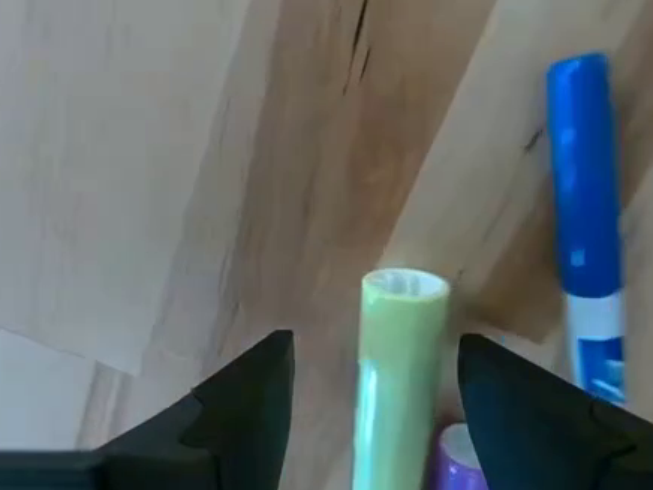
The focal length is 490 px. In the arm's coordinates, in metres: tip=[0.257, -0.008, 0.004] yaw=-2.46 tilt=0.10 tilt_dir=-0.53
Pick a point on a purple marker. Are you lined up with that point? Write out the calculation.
Purple marker: pixel (457, 483)
Going straight down, the gripper lands at: (385, 359)
Error right in the image ≈ 0.017 m
Error up in the image ≈ -0.031 m
Image right, in the arm's axes = (cos(yaw), sin(yaw)) = (cos(-2.46), sin(-2.46)) = (-0.777, -0.630)
Image up, in the arm's axes = (-sin(yaw), cos(yaw)) = (0.630, -0.777)
Move = error right × image right + error up × image up = 0.017 × (-0.777, -0.630) + (-0.031) × (0.630, -0.777) = (-0.033, 0.013) m
New position = tip + move = (0.257, -0.008) + (-0.033, 0.013) = (0.224, 0.005) m
Length of the move = √((-0.033)² + 0.013²) = 0.035 m
Lined up (within 0.02 m)? 0.035 ≥ 0.02, so no
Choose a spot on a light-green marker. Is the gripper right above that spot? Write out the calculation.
Light-green marker: pixel (385, 393)
Going straight down, the gripper lands at: (385, 359)
Error right in the image ≈ 0.000 m
Error up in the image ≈ -0.005 m
Image right, in the arm's axes = (cos(yaw), sin(yaw)) = (cos(-2.46), sin(-2.46)) = (-0.777, -0.630)
Image up, in the arm's axes = (-sin(yaw), cos(yaw)) = (0.630, -0.777)
Move = error right × image right + error up × image up = 0.000 × (-0.777, -0.630) + (-0.005) × (0.630, -0.777) = (-0.003, 0.004) m
New position = tip + move = (0.257, -0.008) + (-0.003, 0.004) = (0.254, -0.004) m
Length of the move = √((-0.003)² + 0.004²) = 0.005 m
Lined up (within 0.02 m)? 0.005 < 0.02, so yes
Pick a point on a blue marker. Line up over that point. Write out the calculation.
Blue marker: pixel (584, 225)
Going straight down, the gripper lands at: (385, 359)
Error right in the image ≈ 0.037 m
Error up in the image ≈ 0.032 m
Image right, in the arm's axes = (cos(yaw), sin(yaw)) = (cos(-2.46), sin(-2.46)) = (-0.777, -0.630)
Image up, in the arm's axes = (-sin(yaw), cos(yaw)) = (0.630, -0.777)
Move = error right × image right + error up × image up = 0.037 × (-0.777, -0.630) + 0.032 × (0.630, -0.777) = (-0.009, -0.048) m
New position = tip + move = (0.257, -0.008) + (-0.009, -0.048) = (0.248, -0.056) m
Length of the move = √((-0.009)² + (-0.048)²) = 0.049 m
Lined up before moving (within 0.02 m)? 0.049 ≥ 0.02, so no
